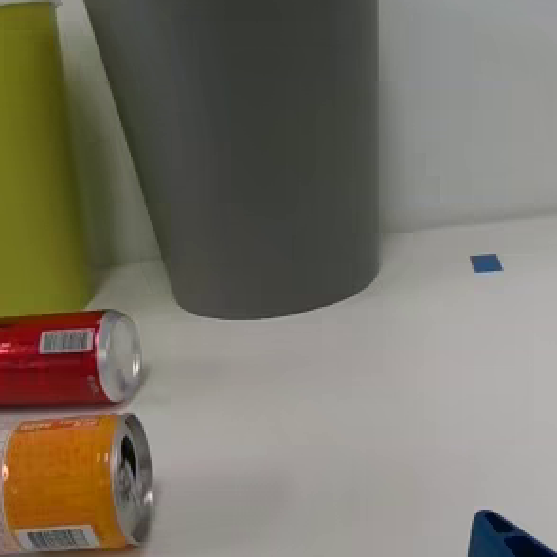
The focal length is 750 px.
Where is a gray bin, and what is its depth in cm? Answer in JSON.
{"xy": [249, 116], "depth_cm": 44.8}
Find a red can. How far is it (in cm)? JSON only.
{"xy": [78, 355], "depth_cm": 39.9}
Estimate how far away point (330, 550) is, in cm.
27.8
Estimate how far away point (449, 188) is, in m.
0.62
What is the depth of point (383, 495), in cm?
30.3
